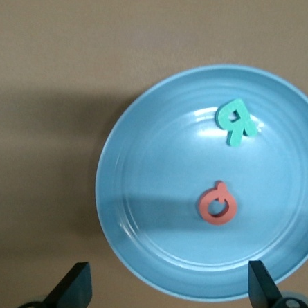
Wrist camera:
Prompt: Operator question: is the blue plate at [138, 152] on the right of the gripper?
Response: Nope

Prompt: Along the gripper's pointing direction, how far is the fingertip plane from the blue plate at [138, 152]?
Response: About 6.1 cm along the axis.

